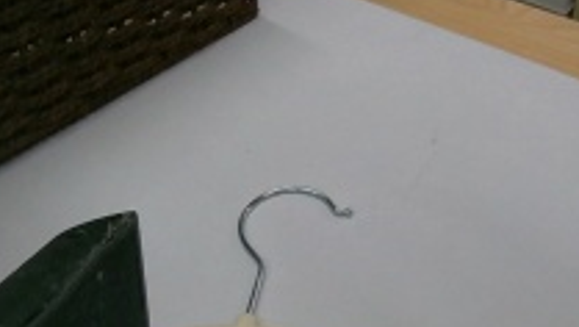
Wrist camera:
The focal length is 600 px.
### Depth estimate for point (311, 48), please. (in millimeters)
391 millimeters

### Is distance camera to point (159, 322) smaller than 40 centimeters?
yes

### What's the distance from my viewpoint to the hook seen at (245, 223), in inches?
11.3 inches

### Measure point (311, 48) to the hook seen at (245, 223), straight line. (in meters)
0.150 meters

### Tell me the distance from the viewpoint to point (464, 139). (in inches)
12.4 inches

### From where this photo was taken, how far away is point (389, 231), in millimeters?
273 millimeters

